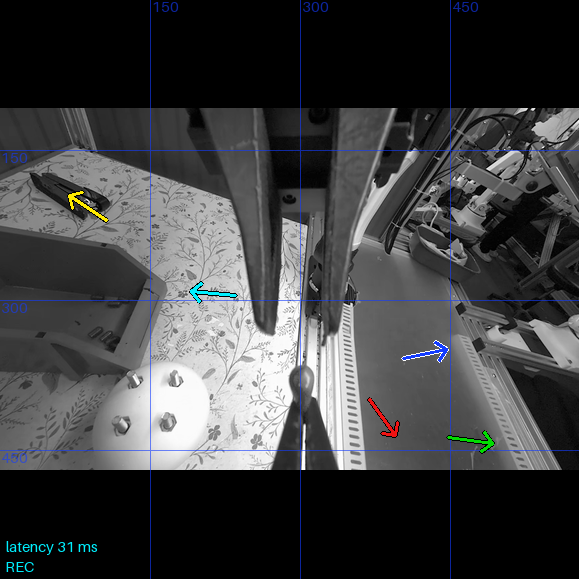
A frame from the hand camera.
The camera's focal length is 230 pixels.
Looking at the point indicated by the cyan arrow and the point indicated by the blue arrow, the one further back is the point indicated by the blue arrow.
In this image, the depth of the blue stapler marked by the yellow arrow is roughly 51 cm.
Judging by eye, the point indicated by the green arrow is 45 cm from the camera.
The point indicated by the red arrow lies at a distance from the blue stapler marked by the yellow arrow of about 81 cm.
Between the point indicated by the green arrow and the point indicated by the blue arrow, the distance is 19 cm.
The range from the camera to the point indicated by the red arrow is 41 cm.
